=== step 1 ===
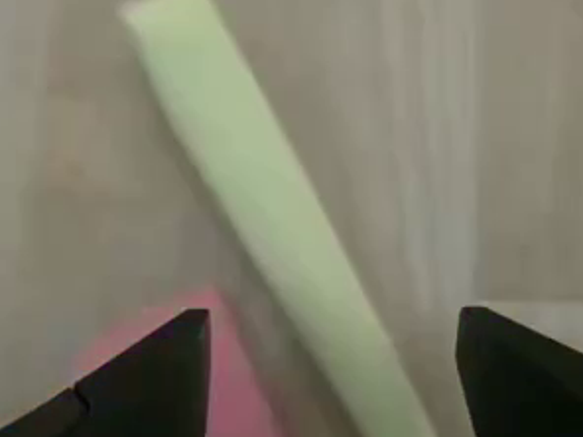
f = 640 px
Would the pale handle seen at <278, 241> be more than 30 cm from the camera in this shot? no
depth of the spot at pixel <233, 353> 12 cm
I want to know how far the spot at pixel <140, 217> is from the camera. 13 cm
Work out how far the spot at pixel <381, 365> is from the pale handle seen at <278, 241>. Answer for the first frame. 3 cm
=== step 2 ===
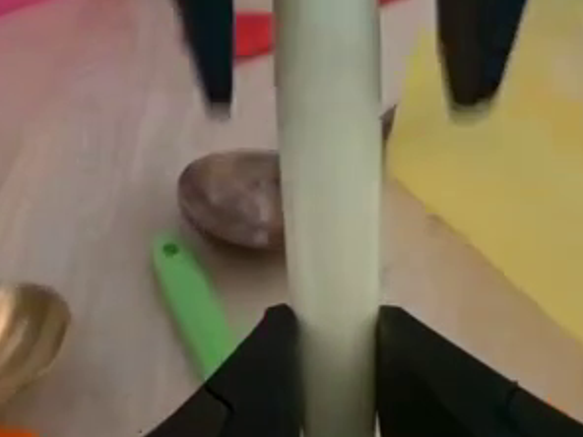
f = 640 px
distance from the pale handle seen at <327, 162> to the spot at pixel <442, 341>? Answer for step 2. 3 cm
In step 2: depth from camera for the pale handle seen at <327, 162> 10 cm
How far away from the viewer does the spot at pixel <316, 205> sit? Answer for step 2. 10 cm
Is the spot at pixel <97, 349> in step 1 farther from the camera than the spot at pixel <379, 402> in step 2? yes
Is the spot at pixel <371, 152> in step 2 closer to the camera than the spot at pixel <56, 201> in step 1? yes
